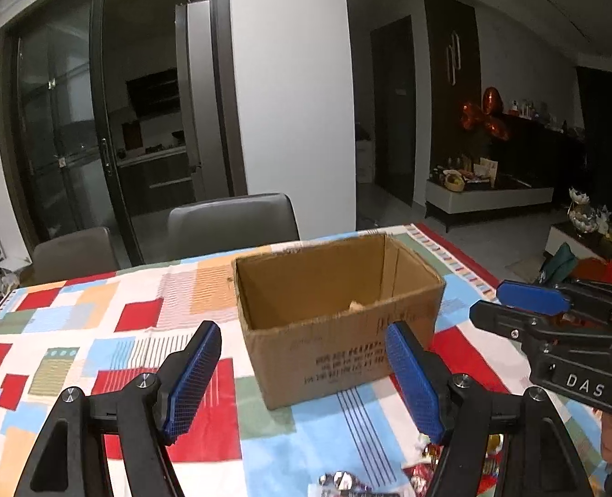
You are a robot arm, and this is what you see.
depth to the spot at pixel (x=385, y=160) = 3286 millimeters
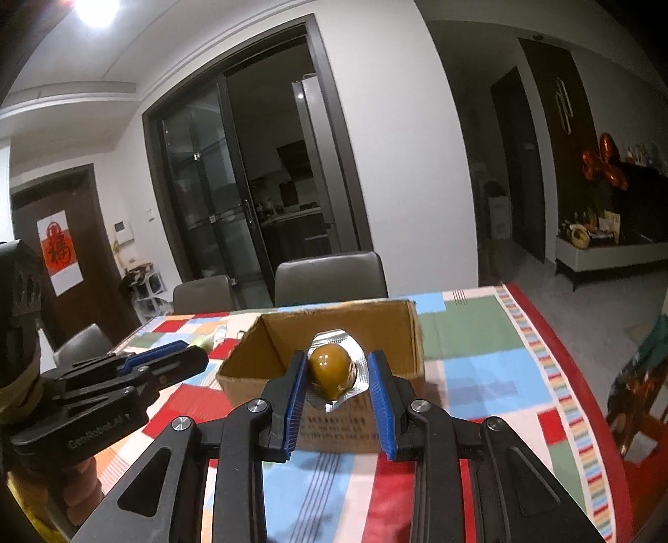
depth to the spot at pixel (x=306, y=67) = 2183 millimeters
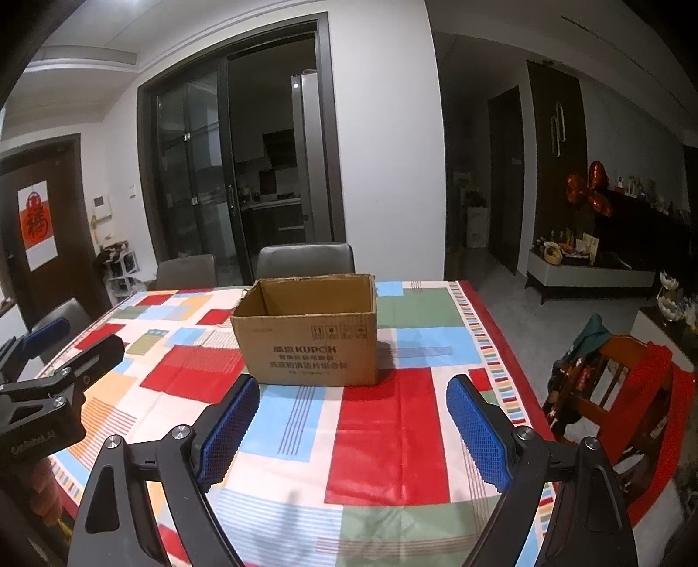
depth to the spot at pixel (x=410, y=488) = 272 millimeters
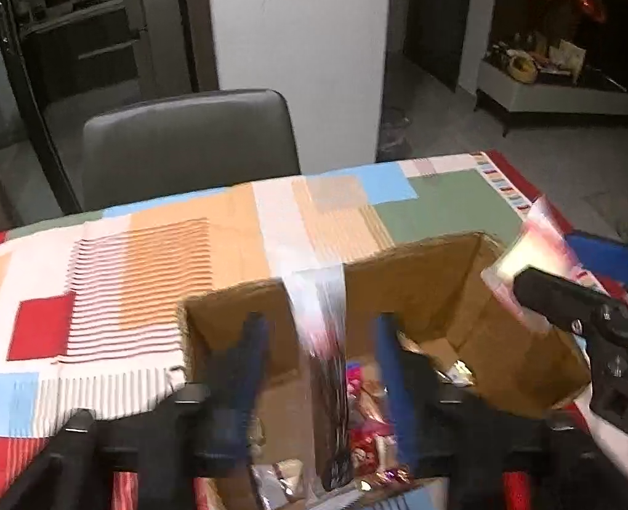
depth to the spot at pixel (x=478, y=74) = 2134 millimeters
